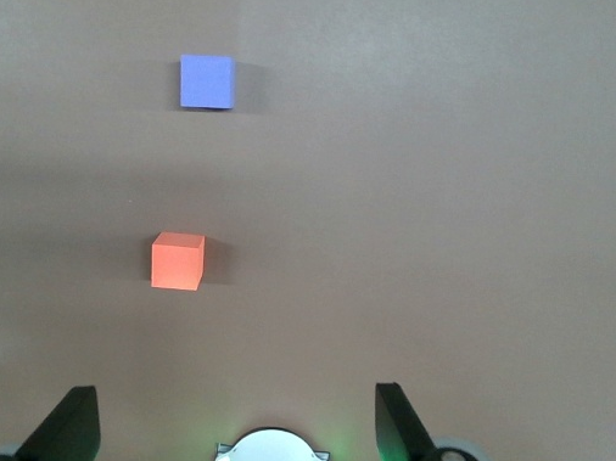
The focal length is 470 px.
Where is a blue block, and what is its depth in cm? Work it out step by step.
Location: (207, 73)
Opposite edges: (180, 82), (234, 82)
Span in pixels = 234 − 180 = 54 px
Physical span ≈ 6.4 cm
Depth = focal length × physical span / span in pixels = 470 × 6.4 / 54 = 55.7 cm
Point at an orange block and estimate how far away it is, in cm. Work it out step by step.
Location: (177, 252)
Opposite edges: (175, 289), (179, 234)
Span in pixels = √((179 − 175)² + (289 − 234)²) = 55 px
Physical span ≈ 7.5 cm
Depth = focal length × physical span / span in pixels = 470 × 7.5 / 55 = 64.1 cm
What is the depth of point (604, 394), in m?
0.725
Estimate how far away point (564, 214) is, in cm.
65.5
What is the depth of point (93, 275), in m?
0.701
